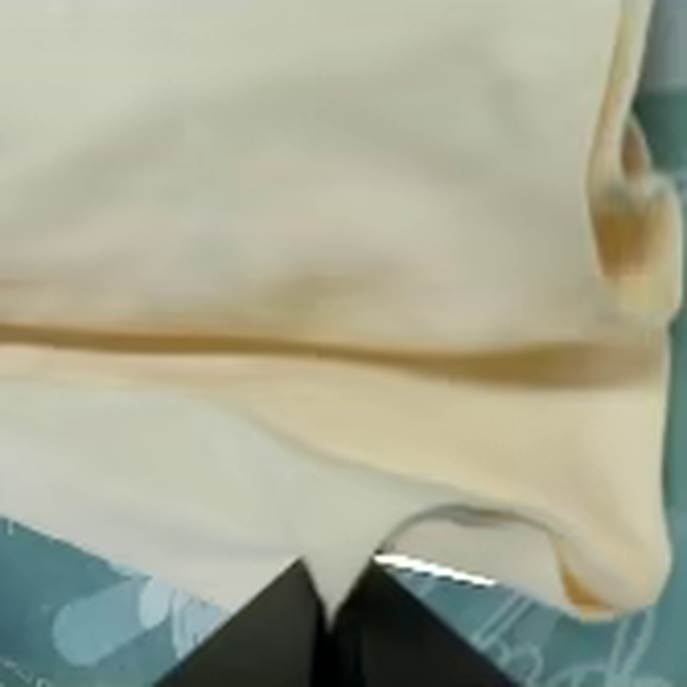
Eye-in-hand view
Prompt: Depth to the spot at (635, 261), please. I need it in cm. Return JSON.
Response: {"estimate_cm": 20}

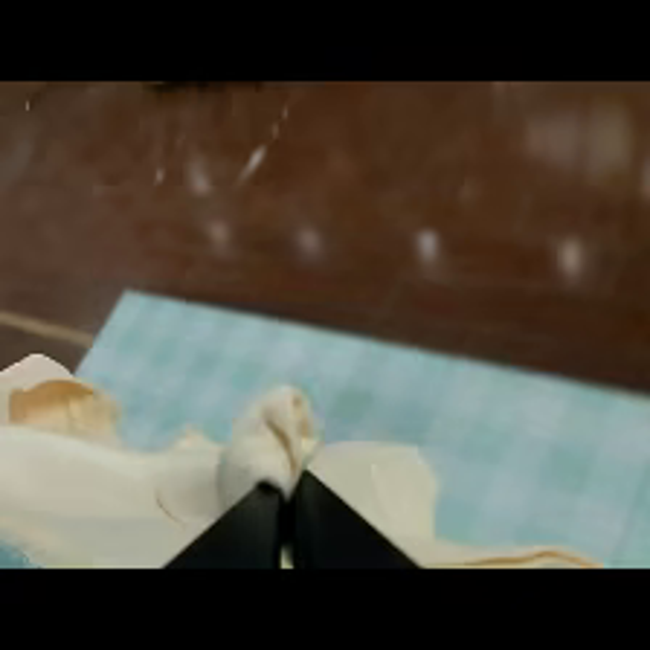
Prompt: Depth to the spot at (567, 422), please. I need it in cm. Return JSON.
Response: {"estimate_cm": 61}

